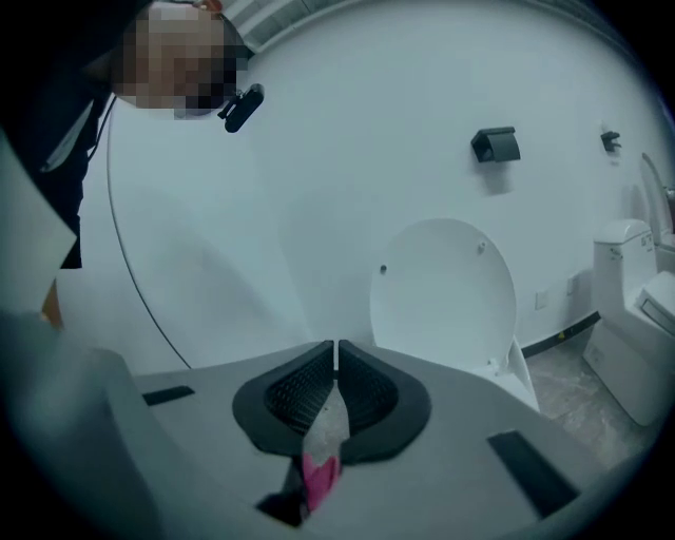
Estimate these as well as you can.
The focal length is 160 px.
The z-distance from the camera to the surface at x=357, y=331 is 31.8 inches.
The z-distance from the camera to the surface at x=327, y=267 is 31.3 inches.
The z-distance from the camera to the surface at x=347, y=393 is 3.5 inches.
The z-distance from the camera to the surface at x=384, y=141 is 22.3 inches.
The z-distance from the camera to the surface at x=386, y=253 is 15.5 inches.
